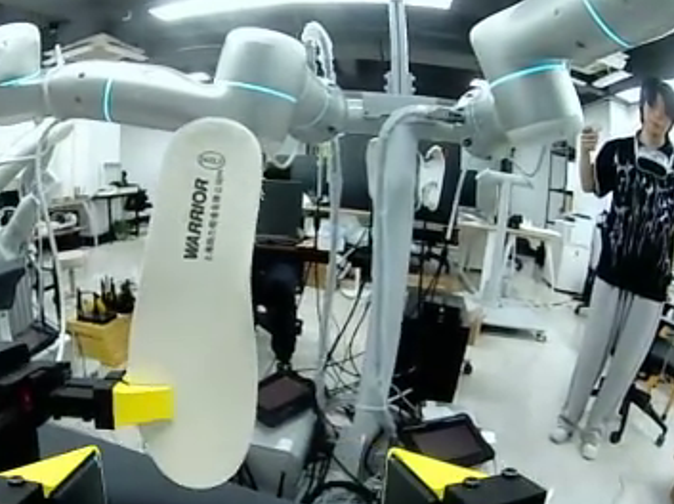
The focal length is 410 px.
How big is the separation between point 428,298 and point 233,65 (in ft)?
3.851

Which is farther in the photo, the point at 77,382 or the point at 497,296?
the point at 497,296

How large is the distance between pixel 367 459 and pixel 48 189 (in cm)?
158.9

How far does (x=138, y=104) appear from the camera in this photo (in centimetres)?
50.2

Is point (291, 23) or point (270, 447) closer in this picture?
point (270, 447)

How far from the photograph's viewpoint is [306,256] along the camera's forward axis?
59.74 inches

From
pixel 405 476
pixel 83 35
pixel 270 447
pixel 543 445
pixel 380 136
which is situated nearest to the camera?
pixel 405 476

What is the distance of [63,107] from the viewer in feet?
1.631

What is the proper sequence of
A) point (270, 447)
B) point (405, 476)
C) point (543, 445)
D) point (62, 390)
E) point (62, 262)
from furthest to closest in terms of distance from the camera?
point (62, 262)
point (543, 445)
point (270, 447)
point (62, 390)
point (405, 476)

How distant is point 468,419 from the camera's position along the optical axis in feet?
3.694

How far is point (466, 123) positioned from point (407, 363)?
91.6cm

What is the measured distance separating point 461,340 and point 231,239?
129.5cm

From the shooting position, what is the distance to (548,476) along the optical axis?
136.8 cm

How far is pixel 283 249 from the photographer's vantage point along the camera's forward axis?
1506 mm

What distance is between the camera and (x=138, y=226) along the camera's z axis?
20.351 feet

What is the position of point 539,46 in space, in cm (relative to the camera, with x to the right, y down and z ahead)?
(28.2, -27.6, 43.9)

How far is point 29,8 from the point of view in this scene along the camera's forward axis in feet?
10.070

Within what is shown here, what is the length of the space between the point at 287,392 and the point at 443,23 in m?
4.233

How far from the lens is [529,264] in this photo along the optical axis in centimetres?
528.9

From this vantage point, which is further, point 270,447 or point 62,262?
point 62,262

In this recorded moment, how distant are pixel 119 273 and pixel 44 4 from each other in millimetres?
3457

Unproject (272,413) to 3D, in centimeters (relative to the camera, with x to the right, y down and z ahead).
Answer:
(-18.1, 47.2, 110.6)

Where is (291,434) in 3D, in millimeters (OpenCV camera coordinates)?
(-118, 521, 1070)
